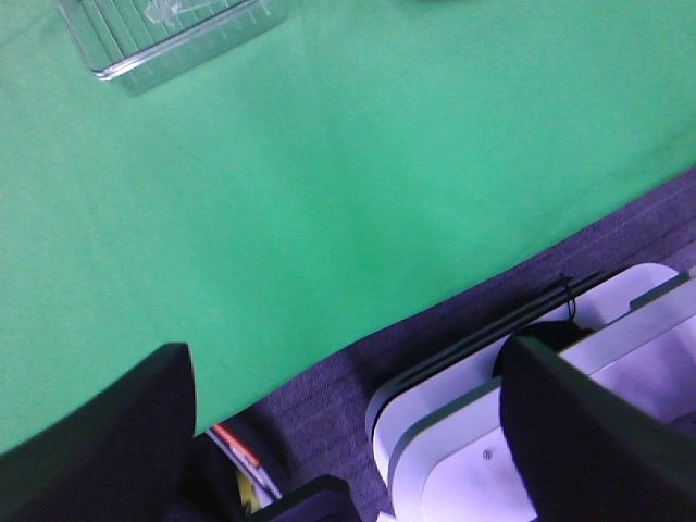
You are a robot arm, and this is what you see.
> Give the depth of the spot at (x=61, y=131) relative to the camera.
35.6 cm
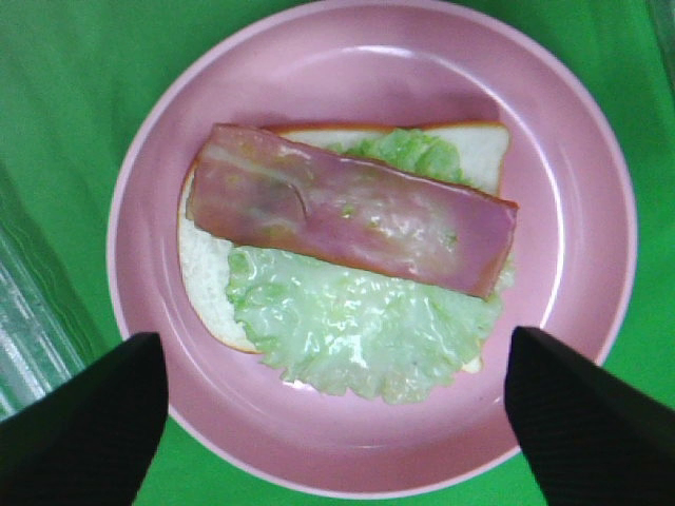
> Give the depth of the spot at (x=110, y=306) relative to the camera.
24.2 cm
